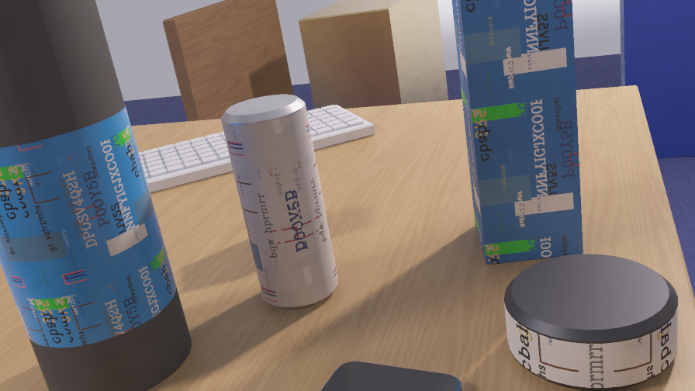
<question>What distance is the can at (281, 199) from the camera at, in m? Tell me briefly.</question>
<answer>About 0.427 m from the camera.</answer>
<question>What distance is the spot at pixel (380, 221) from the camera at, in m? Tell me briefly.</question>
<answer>About 0.571 m from the camera.</answer>
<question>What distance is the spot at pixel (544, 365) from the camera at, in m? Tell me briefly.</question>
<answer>About 0.343 m from the camera.</answer>
